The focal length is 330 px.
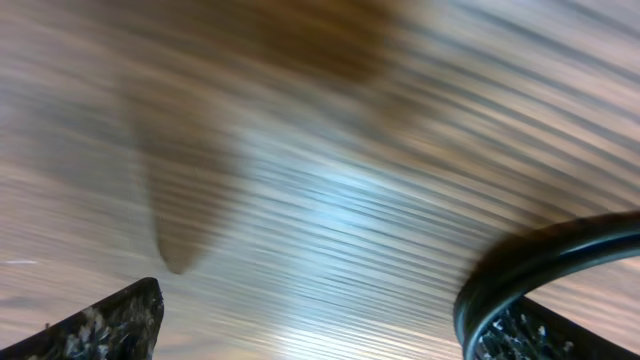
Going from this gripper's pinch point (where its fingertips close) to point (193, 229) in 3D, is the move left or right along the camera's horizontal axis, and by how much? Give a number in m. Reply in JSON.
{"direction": "left", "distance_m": 0.034}

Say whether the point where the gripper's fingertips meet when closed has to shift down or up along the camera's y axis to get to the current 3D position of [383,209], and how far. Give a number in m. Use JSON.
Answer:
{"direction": "up", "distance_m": 0.027}

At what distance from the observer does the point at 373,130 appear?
0.068 m

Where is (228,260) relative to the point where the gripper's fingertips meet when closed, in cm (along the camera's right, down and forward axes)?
(-2.6, -1.0, 0.1)

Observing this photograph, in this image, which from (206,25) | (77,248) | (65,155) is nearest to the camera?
(206,25)

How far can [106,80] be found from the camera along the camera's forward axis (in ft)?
0.219

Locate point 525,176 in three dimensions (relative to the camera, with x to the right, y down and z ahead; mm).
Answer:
(45, -1, 71)

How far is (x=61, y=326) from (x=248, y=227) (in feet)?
0.142

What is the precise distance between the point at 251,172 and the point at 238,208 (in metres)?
0.012

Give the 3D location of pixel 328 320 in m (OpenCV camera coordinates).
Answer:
(0.002, 0.047, 0.109)

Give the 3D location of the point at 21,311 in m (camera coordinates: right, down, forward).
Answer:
(-0.116, 0.051, 0.125)

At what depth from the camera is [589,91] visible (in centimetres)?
5.9

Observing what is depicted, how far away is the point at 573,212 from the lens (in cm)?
7.5

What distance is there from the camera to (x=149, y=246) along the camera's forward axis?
0.096 metres

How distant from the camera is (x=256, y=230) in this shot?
0.088 meters

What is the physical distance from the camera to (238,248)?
93 millimetres

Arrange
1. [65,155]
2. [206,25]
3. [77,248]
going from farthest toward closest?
1. [77,248]
2. [65,155]
3. [206,25]

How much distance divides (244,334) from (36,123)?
0.091 meters

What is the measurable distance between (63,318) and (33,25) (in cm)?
11.3

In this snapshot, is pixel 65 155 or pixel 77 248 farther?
pixel 77 248

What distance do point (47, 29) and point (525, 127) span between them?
9.5 centimetres

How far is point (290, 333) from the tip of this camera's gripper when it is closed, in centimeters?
3.1

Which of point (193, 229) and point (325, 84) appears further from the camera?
point (193, 229)

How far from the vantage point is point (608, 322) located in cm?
9.8

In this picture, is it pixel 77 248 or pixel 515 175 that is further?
pixel 77 248

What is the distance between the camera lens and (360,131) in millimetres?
68

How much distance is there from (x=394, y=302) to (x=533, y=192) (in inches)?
2.03
